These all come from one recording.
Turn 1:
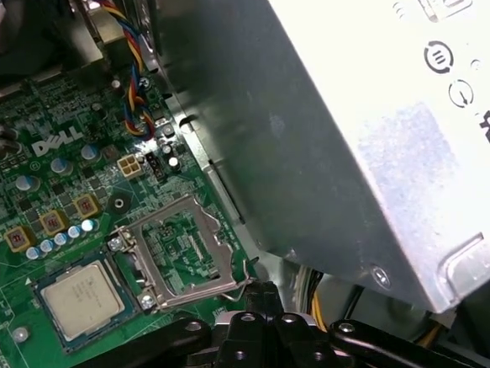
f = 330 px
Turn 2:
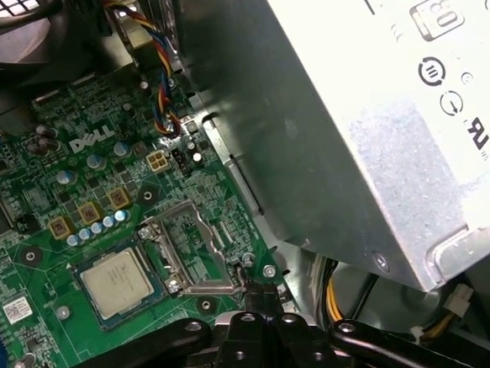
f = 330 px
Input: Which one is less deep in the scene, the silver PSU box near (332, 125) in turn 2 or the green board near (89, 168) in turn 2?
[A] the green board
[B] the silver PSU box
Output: B
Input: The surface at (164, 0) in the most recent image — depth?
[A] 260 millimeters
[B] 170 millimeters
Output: B
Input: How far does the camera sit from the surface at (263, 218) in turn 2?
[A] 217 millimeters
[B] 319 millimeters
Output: A
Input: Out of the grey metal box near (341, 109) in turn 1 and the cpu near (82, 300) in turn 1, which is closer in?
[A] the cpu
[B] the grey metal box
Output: B
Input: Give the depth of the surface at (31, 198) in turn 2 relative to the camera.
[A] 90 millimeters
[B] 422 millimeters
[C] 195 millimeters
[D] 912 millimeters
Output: C
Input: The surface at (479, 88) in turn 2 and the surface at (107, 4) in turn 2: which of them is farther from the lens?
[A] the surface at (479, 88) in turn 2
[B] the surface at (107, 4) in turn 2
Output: B
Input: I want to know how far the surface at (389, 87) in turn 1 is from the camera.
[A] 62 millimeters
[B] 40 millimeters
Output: A
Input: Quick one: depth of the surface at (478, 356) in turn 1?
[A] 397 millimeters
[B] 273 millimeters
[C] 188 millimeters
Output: C
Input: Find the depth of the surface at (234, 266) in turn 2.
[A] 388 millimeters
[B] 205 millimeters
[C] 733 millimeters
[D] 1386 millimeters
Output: B
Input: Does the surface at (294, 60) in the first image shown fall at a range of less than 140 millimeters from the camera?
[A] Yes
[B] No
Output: A
